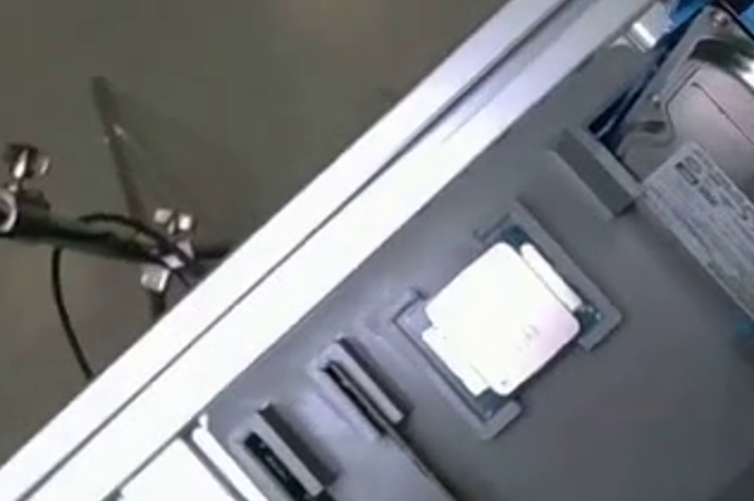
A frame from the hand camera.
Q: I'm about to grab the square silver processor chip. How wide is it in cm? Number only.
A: 5.0
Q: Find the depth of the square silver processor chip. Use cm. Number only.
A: 32.2
